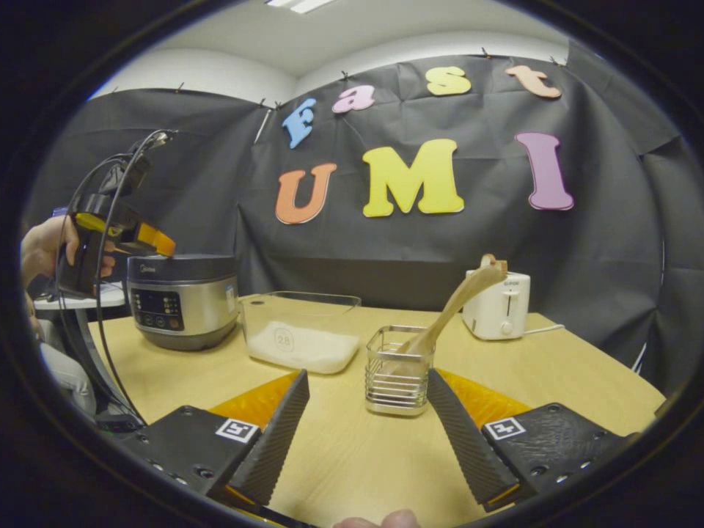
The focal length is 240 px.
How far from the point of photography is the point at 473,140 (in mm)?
640

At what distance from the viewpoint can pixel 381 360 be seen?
0.236 metres

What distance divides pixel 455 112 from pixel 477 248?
1.991 ft

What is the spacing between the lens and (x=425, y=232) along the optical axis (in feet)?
2.413

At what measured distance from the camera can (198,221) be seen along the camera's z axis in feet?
3.506

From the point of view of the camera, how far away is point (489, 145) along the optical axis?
60.8 cm

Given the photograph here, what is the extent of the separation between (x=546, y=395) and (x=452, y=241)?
0.567m

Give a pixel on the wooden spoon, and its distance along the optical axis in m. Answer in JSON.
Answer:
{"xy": [457, 300], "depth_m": 0.222}

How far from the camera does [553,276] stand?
548mm

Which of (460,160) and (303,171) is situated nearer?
(460,160)

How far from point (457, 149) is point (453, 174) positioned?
4.51 inches

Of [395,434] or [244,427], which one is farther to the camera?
[395,434]

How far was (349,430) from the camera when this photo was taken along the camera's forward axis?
19.9 cm

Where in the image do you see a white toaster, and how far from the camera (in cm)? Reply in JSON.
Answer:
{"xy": [498, 304], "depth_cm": 44.4}

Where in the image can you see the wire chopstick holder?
(400, 370)

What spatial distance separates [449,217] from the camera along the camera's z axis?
692 millimetres

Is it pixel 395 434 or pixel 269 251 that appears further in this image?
pixel 269 251

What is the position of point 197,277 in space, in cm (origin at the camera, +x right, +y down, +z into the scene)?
(-28.7, 2.1, 38.1)

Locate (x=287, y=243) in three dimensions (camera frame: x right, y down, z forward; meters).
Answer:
(-0.286, -0.110, 1.038)

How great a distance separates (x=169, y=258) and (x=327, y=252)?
0.624m
